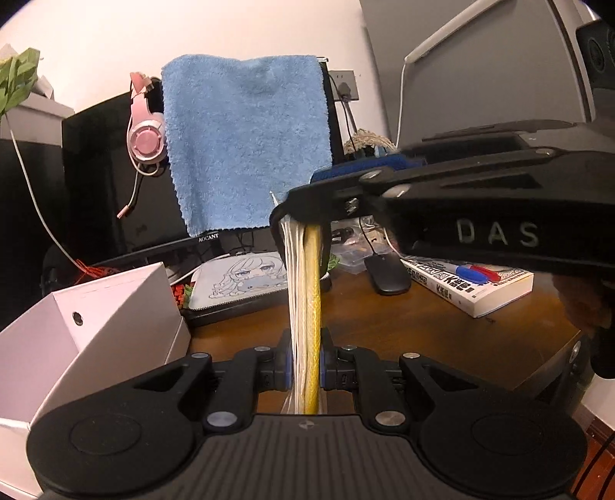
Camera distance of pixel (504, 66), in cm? 24.2 centimetres
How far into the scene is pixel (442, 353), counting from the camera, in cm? 25.1 centimetres
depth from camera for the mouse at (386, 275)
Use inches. 16.0 inches
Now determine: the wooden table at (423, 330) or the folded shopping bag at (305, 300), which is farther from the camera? the wooden table
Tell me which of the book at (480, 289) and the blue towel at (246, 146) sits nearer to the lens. the book
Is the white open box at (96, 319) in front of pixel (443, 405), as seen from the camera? no
